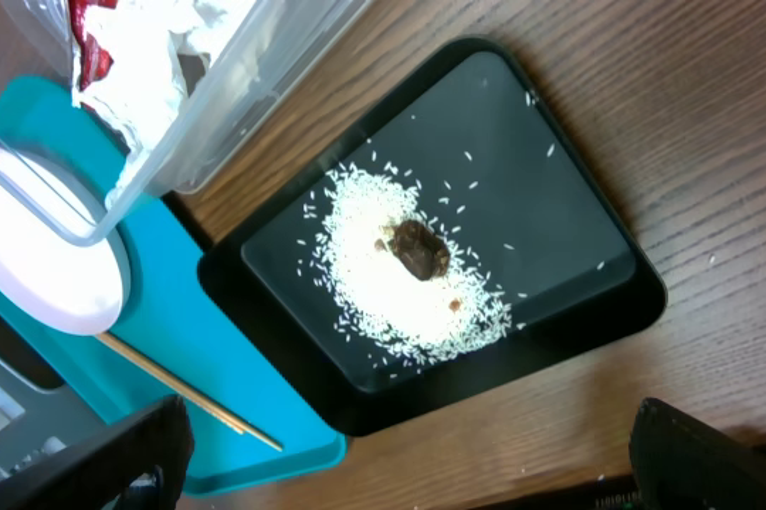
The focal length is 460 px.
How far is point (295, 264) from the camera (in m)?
0.35
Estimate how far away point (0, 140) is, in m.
0.38
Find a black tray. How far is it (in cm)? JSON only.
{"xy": [461, 111], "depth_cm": 26.7}
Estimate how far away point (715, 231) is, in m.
0.26
